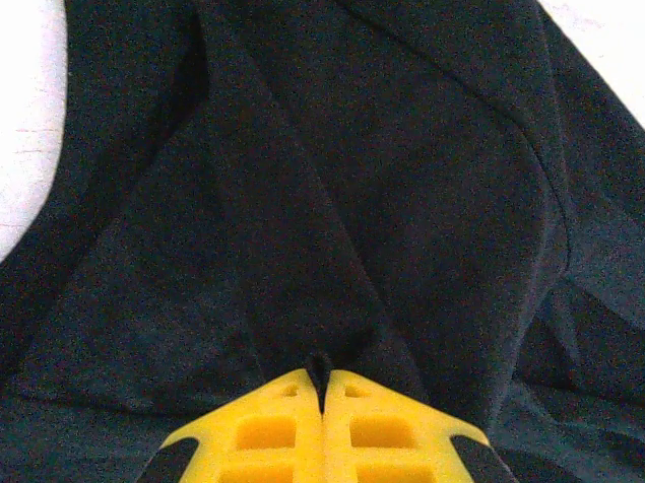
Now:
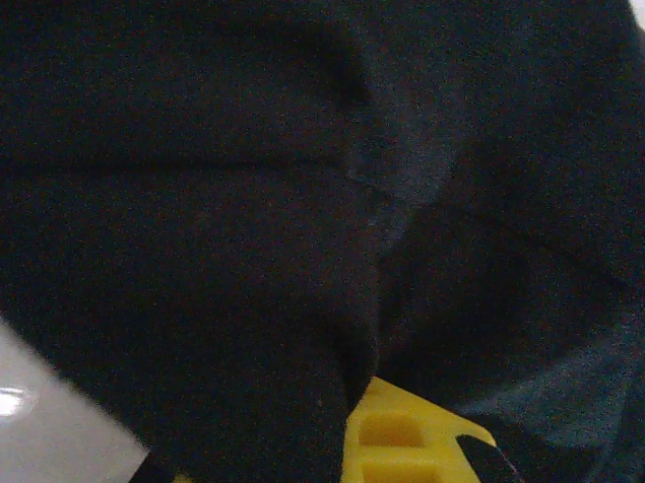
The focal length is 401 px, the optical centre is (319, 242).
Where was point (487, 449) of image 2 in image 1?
on the gripper
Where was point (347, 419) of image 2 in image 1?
on the gripper
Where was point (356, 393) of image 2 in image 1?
on the gripper
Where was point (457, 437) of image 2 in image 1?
on the gripper
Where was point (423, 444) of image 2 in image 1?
on the gripper
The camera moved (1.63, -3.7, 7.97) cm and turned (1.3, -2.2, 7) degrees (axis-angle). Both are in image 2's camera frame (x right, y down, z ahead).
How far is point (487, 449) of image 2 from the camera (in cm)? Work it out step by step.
In image 1: it moves with the camera, so can't triangulate
Depth ≈ 6.0 cm
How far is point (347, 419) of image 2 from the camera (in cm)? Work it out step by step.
In image 1: it moves with the camera, so can't triangulate
Depth ≈ 6.8 cm
